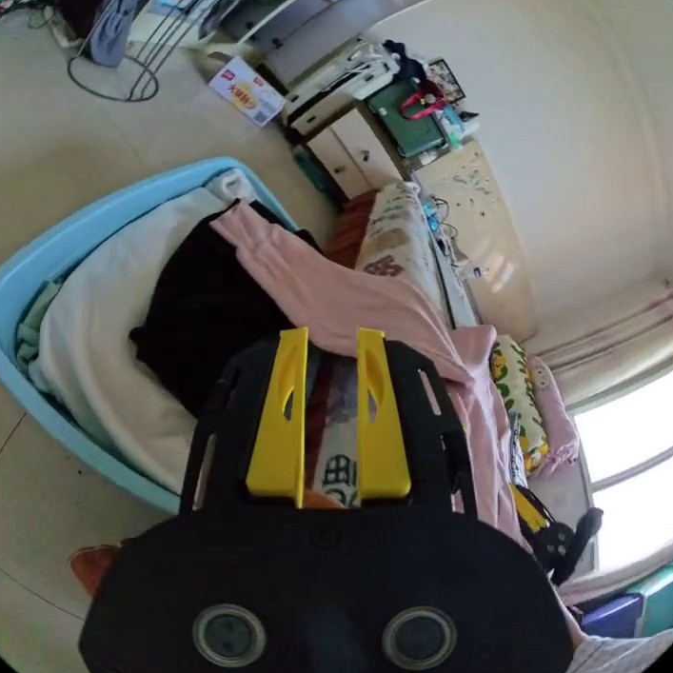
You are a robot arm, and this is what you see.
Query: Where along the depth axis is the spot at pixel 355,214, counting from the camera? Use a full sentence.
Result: From the viewpoint of this photo, the spot at pixel 355,214 is 1.29 m away.
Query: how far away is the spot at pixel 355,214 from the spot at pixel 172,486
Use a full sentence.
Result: From the spot at pixel 172,486 to the spot at pixel 355,214 it is 1.35 m.
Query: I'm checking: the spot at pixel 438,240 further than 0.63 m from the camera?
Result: yes
